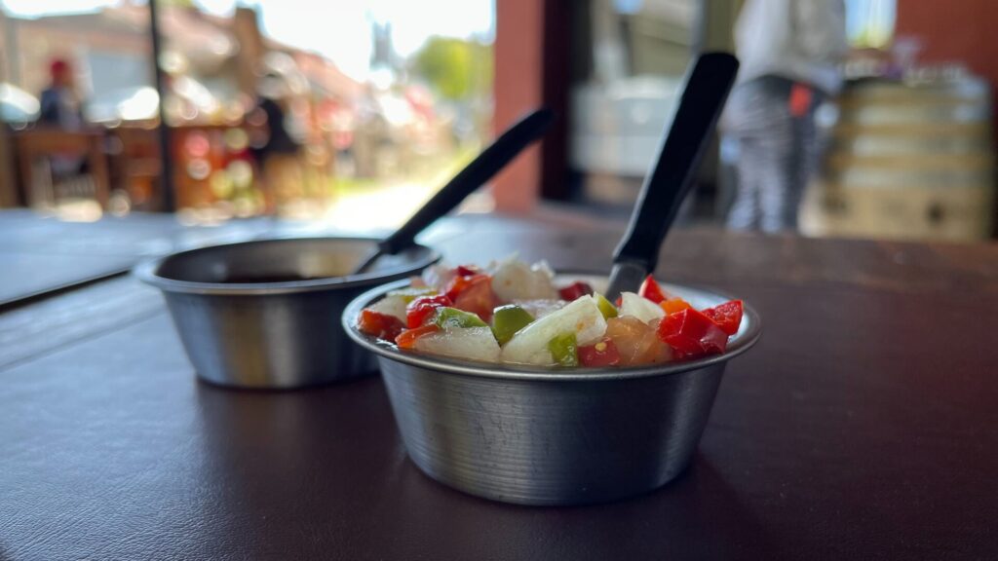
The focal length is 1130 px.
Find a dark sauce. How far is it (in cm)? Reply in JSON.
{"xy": [268, 279], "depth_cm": 33.6}
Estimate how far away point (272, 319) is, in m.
0.295
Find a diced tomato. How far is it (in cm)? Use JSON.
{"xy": [692, 333], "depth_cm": 23.0}
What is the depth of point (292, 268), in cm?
35.2
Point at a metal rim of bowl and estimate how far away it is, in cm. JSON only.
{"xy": [530, 370], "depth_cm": 21.7}
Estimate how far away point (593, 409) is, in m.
0.226
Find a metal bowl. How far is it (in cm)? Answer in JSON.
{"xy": [550, 416], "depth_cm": 22.7}
